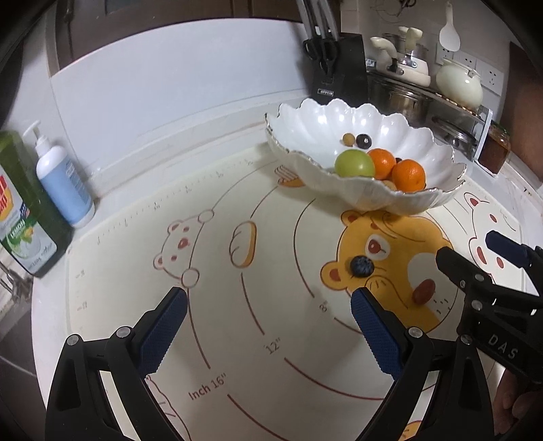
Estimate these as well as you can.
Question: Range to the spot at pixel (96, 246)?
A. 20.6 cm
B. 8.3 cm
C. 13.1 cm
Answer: A

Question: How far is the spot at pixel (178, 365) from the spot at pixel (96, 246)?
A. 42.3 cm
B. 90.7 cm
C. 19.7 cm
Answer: C

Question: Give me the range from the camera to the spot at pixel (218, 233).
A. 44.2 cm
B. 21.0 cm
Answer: B

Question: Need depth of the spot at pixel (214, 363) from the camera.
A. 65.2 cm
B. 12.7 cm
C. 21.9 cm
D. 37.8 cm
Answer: B

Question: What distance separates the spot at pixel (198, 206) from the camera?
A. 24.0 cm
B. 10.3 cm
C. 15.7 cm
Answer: A

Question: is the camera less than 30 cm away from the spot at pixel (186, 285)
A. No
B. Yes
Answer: B

